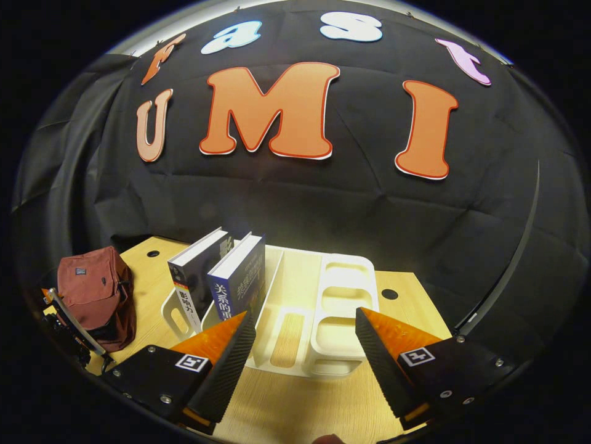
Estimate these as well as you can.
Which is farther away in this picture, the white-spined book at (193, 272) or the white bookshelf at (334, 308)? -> The white bookshelf is further away.
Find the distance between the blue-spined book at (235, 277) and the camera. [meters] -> Its depth is about 0.224 meters.
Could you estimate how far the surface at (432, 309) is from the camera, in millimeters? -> Its depth is about 400 millimeters.
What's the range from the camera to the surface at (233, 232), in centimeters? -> Approximately 58.2 centimeters.
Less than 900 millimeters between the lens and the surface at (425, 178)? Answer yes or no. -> Yes
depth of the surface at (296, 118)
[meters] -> 0.377 meters.
